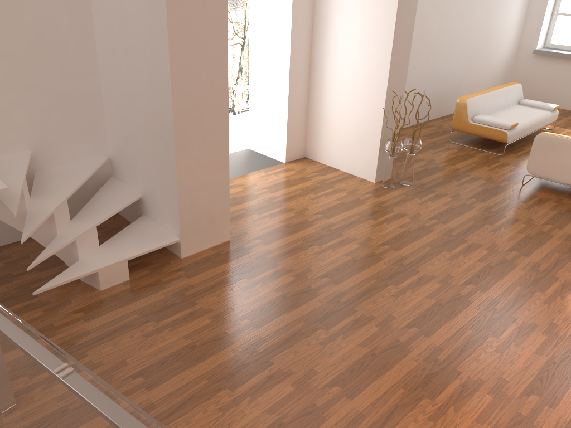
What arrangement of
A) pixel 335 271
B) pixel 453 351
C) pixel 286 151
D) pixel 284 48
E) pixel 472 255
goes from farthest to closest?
pixel 286 151
pixel 284 48
pixel 472 255
pixel 335 271
pixel 453 351

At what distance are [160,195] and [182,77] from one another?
3.33 feet

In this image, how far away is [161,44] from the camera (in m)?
3.37

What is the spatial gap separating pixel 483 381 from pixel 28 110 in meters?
3.79

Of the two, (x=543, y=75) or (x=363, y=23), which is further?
(x=543, y=75)

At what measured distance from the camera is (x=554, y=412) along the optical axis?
274cm

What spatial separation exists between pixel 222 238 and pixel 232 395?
174 cm

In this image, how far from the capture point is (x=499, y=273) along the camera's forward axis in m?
4.02

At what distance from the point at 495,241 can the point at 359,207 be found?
1320 millimetres

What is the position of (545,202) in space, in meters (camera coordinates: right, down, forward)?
(2.82, -0.12, 5.37)

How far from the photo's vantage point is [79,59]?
4.03 metres

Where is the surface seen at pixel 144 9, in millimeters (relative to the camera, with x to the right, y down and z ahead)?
(-973, -1407, 3403)

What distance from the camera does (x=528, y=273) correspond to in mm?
4044

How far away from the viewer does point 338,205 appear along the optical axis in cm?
509

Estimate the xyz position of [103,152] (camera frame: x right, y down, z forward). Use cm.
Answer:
(-164, -55, 445)

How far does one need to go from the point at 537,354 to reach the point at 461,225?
1809 mm

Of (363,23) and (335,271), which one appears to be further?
(363,23)

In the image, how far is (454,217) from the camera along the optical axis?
195 inches

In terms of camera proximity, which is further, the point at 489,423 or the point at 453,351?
the point at 453,351

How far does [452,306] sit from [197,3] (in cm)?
278

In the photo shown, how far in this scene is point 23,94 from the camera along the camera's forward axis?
382 cm

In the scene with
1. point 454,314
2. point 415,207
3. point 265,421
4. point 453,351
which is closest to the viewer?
point 265,421

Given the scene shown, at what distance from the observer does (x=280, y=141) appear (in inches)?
242
